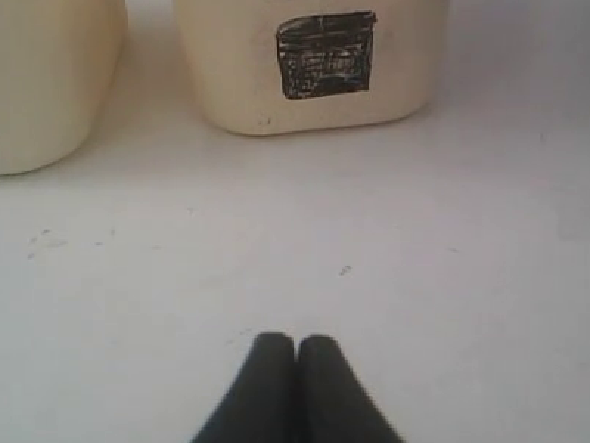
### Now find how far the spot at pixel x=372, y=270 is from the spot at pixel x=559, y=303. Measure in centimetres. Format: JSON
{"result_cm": 9.2}

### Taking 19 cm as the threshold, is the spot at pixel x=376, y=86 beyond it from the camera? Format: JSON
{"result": true}

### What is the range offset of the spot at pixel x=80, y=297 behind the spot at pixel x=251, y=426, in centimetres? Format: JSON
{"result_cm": 28.9}

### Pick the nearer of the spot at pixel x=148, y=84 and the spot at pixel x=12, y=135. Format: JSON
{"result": "spot at pixel x=12, y=135"}

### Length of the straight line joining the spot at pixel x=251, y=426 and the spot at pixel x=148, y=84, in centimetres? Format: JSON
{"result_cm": 48.9}

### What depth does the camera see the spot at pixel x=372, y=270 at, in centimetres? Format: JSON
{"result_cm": 38.0}

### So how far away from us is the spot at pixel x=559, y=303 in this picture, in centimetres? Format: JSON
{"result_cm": 35.7}

